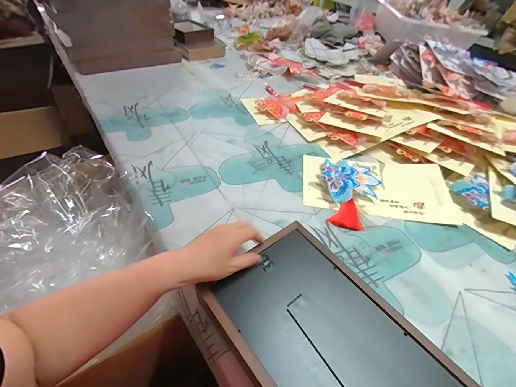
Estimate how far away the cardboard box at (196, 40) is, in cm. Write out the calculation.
Edge pixels: (175, 44), (224, 45)
True span ≈ 20.1 cm
Span in the image = √((224 - 175)² + (45 - 44)²) = 49 px
Focal length ≈ 270 px
Depth = focal length · true span / span in the image = 270 · 20.1 / 49 = 110.8 cm
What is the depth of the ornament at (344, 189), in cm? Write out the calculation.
Edge pixels: (352, 162), (352, 230)
True span ≈ 14.6 cm
Span in the image = 230 - 162 = 68 px
Depth = focal length · true span / span in the image = 270 · 14.6 / 68 = 58.0 cm
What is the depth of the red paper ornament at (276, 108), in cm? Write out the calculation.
Edge pixels: (257, 101), (302, 99)
True span ≈ 14.1 cm
Span in the image = √((302 - 257)² + (101 - 99)²) = 45 px
Depth = focal length · true span / span in the image = 270 · 14.1 / 45 = 84.6 cm
